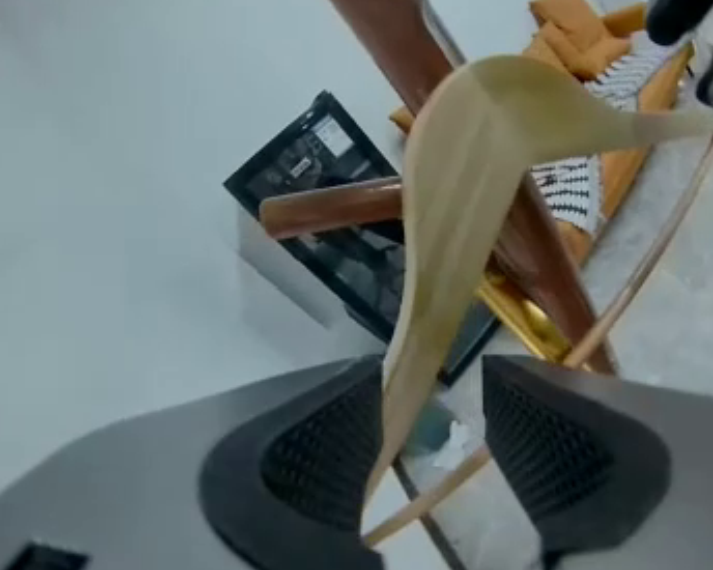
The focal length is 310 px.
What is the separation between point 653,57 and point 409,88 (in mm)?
1733

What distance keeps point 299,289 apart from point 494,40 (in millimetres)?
1497

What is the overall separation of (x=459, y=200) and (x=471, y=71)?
0.156 feet

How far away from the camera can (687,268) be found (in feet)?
2.236

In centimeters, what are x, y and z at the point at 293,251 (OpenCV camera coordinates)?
(-17.8, -8.9, 89.0)

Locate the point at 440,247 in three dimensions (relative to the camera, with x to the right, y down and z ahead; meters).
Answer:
(0.028, -0.012, 0.104)

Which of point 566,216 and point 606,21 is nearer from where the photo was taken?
point 566,216

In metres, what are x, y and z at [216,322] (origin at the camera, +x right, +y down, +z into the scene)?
(-0.517, 0.149, 1.186)

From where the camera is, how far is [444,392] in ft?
4.067

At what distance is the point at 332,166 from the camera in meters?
0.841

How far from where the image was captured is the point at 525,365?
0.286ft

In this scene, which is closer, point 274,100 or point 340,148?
point 340,148

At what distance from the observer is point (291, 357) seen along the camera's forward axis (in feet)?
4.399

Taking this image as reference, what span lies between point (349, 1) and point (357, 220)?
0.287 feet

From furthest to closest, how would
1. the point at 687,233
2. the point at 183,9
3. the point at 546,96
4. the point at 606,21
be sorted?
the point at 606,21, the point at 183,9, the point at 687,233, the point at 546,96

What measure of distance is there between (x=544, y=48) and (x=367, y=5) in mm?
1682

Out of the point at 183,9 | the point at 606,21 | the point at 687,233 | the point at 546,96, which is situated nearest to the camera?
the point at 546,96

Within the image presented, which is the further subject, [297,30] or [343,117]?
[297,30]

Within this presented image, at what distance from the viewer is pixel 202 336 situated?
3.743ft

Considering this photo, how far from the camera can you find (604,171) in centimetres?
79.3

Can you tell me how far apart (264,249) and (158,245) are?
1.276 ft

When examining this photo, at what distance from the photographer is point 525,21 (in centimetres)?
110.8

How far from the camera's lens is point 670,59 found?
0.705 m
